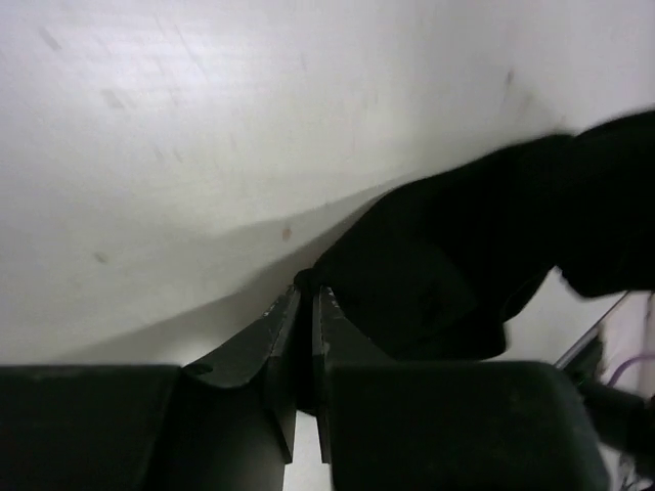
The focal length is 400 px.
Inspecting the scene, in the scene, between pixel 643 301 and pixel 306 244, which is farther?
pixel 643 301

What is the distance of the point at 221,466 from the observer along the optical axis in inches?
1.70

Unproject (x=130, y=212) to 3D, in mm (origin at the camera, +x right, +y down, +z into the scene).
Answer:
(-60, -12, 126)

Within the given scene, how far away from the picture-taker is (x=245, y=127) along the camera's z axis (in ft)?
0.479

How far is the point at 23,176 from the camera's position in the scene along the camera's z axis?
0.352 ft

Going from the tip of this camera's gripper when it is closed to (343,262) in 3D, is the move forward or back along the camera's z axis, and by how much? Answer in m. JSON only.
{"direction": "forward", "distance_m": 0.030}

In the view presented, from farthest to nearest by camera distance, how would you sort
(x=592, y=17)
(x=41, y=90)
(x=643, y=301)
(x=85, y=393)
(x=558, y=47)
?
(x=643, y=301), (x=592, y=17), (x=558, y=47), (x=41, y=90), (x=85, y=393)

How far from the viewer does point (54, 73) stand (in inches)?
4.25

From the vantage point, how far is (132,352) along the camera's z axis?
0.439ft

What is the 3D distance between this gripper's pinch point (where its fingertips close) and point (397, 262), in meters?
0.065

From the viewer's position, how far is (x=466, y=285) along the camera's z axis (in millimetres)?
224

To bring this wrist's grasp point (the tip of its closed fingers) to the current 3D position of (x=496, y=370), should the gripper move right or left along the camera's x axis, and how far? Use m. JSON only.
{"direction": "right", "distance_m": 0.020}

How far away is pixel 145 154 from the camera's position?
126 millimetres

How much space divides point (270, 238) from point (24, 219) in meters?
0.081

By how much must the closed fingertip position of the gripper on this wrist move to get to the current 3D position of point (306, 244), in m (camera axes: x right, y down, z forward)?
(-0.001, -0.019, 0.024)

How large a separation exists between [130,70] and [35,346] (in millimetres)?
87

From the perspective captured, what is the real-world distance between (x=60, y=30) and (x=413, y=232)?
0.532 ft

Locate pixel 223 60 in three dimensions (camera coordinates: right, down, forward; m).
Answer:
(-0.033, -0.066, 0.137)

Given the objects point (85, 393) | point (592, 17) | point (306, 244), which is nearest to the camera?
point (85, 393)

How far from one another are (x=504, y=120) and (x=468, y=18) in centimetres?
7.1

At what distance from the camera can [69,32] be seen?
0.356ft

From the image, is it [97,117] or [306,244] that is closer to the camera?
[97,117]

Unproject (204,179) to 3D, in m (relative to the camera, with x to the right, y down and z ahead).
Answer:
(-0.041, -0.025, 0.140)

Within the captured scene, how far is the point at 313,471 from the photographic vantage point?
0.075m

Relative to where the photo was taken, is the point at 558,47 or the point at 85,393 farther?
the point at 558,47

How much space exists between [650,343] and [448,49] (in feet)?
2.154

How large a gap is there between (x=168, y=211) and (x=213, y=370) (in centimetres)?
7.8
